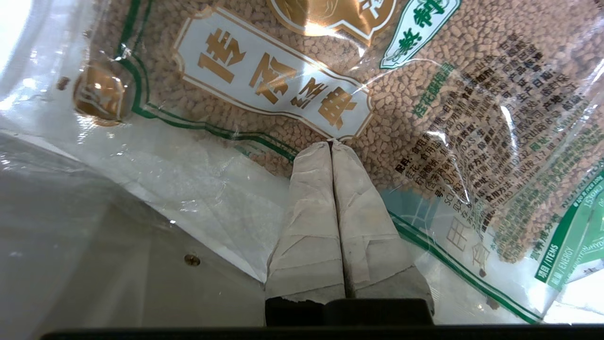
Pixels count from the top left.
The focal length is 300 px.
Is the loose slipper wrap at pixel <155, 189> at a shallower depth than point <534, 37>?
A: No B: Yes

A

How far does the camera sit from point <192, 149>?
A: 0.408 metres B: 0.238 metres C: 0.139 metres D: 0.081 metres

C

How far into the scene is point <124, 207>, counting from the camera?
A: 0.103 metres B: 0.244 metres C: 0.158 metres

C

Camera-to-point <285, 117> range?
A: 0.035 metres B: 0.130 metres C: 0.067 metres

B

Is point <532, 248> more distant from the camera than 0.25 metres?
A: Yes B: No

B

